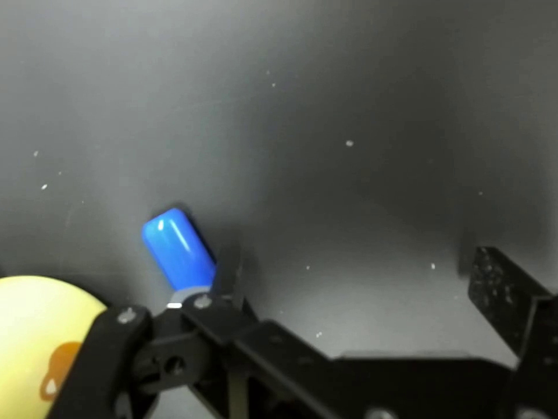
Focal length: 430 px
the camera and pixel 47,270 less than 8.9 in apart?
Yep.
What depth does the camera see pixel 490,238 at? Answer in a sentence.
Relative to the camera, pixel 490,238 sits at a depth of 6.7 in.
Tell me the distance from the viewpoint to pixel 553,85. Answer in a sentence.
The estimated depth of pixel 553,85 from the camera is 6.3 in.
